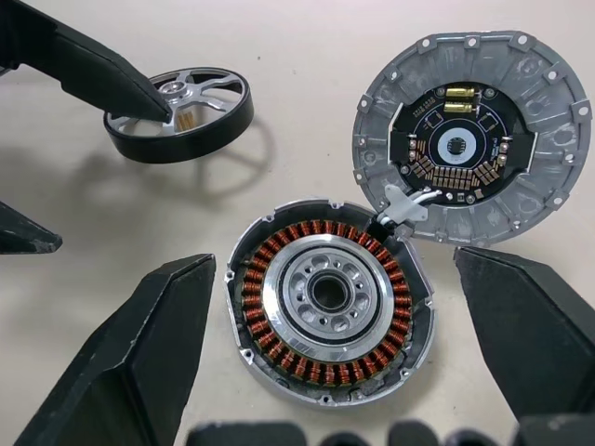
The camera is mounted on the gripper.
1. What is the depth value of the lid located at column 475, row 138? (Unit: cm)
Approximately 15.3 centimeters.
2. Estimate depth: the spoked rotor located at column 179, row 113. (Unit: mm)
Estimated at 196 millimeters.
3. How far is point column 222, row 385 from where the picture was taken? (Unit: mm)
Looks like 156 millimeters.
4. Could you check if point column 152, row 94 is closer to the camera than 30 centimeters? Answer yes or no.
yes
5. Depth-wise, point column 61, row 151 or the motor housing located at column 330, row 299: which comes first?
The motor housing located at column 330, row 299.
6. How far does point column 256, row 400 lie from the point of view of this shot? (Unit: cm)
15.5 centimeters or so.
